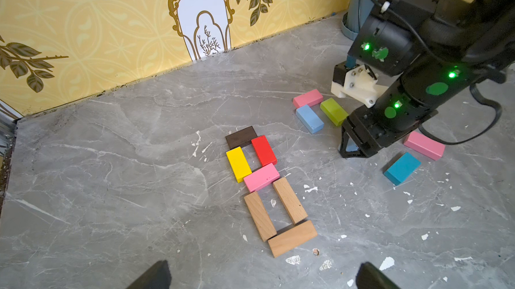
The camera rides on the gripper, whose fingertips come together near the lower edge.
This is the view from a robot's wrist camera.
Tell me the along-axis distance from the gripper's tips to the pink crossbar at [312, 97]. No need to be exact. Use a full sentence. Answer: The fingertips would come level with the pink crossbar at [312, 97] after a forward move of 15 inches.
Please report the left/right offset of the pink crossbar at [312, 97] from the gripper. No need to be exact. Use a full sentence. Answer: In the left-right direction, the pink crossbar at [312, 97] is displaced from the claw by 5 inches right.
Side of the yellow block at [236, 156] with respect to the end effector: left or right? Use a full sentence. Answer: The yellow block at [236, 156] lies to the gripper's left.
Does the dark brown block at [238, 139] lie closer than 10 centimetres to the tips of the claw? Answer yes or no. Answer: no
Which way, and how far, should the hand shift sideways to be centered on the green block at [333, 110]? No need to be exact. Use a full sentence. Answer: To be in line with the green block at [333, 110], the fingertips should slide 6 inches right.
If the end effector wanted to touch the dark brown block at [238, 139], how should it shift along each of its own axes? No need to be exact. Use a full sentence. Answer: The hand-frame displacement from the fingertips to the dark brown block at [238, 139] is 2 inches left, 2 inches down and 12 inches forward.
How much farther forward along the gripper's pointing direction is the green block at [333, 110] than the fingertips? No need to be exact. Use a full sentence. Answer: For the fingertips to be even with the green block at [333, 110], the arm must advance 14 inches.
